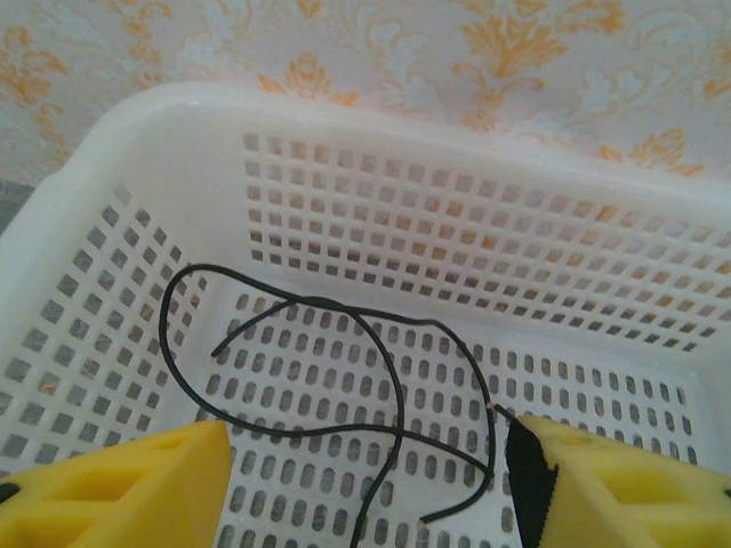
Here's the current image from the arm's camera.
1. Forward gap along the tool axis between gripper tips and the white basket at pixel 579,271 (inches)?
Roughly 5.1 in.
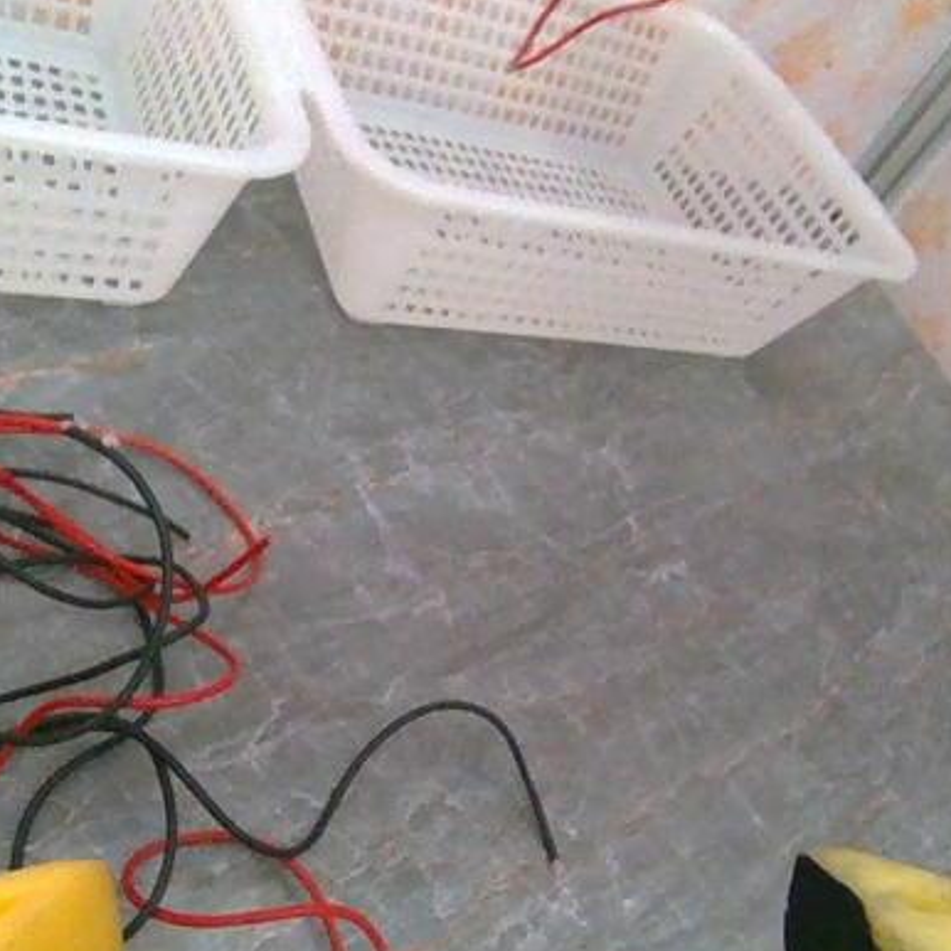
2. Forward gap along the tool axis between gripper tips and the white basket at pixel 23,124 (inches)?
Roughly 10.4 in.
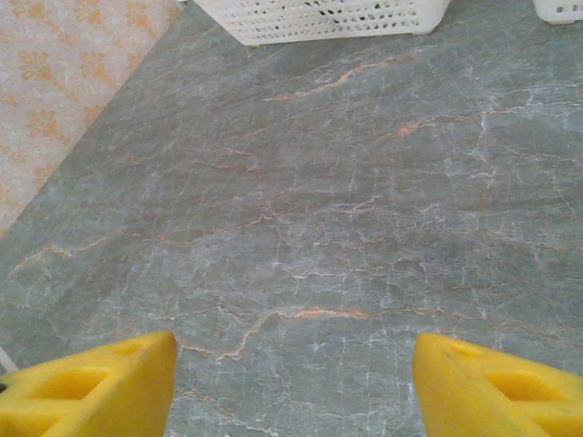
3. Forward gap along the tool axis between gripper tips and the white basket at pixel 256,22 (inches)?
Roughly 16.6 in.
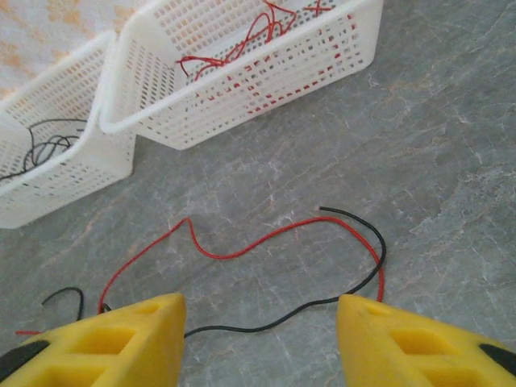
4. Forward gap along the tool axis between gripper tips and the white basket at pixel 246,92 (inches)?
Roughly 11.3 in.
